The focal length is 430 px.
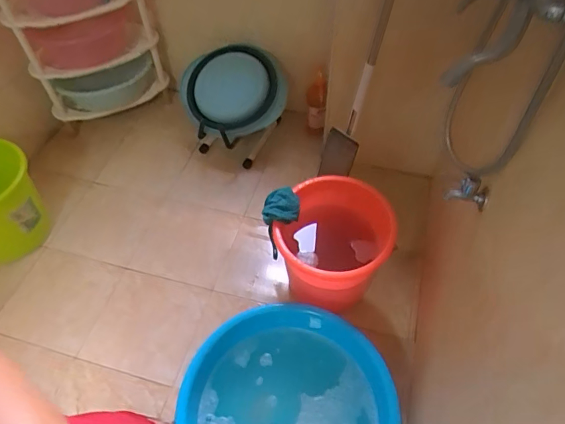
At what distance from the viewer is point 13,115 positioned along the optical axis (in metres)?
1.482

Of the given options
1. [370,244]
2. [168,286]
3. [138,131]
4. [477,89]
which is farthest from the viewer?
[138,131]

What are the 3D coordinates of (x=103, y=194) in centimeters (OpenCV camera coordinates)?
(-66.0, -6.6, 159.3)

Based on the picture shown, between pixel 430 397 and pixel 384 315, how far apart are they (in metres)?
0.281

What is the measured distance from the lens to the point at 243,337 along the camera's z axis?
1138 millimetres

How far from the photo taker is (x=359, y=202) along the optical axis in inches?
46.36

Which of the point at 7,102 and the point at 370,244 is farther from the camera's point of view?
the point at 7,102

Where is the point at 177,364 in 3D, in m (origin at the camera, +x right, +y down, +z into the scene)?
(-0.293, 0.425, 1.211)

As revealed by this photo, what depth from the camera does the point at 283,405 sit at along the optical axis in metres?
1.059

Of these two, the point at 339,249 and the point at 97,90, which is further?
the point at 97,90

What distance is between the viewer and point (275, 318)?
1.147 meters

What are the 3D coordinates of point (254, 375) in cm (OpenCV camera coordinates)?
(-7.0, 41.3, 110.0)

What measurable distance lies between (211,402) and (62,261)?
2.371 ft

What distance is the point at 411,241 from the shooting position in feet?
4.715

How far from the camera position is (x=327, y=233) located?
1240 mm

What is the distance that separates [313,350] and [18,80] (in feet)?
4.261

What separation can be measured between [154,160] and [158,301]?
589 millimetres

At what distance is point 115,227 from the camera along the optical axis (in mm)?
1515

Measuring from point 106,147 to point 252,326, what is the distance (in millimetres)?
1023

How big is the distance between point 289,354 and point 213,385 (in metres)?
0.202

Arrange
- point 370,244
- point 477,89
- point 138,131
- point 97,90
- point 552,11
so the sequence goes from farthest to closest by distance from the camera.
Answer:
point 138,131 → point 97,90 → point 370,244 → point 477,89 → point 552,11

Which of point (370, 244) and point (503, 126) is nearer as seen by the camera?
point (503, 126)

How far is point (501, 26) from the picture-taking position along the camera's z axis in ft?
2.503
